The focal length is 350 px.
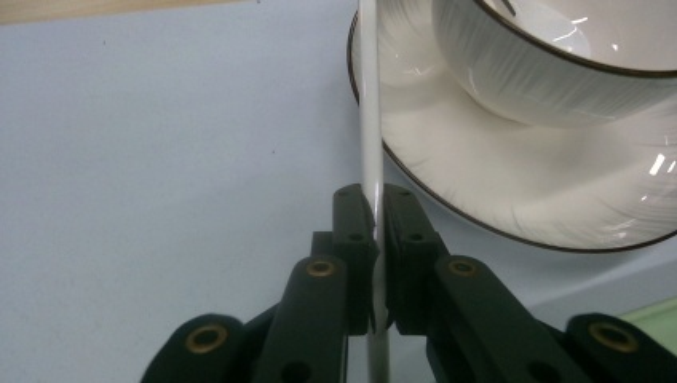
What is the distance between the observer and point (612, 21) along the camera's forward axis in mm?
169

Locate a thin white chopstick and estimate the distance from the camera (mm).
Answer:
(368, 120), 109 mm

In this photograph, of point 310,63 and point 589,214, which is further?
point 310,63

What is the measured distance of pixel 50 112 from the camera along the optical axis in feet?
0.55

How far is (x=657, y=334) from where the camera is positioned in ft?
0.46

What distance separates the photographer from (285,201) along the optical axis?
158 mm

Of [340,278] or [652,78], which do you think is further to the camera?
[652,78]

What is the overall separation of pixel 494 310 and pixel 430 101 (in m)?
0.14

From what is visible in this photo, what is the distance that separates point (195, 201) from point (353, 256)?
0.343 feet

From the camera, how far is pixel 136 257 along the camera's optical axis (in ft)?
0.47

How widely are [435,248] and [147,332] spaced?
117 mm

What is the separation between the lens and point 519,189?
16.4 centimetres

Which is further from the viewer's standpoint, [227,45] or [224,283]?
[227,45]

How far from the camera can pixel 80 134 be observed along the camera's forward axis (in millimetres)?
165

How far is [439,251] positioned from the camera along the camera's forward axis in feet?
0.25

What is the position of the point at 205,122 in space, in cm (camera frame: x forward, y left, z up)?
(17.4, 6.7, 3.5)

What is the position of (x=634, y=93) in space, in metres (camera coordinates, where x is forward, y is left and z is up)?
(0.117, -0.101, 0.033)
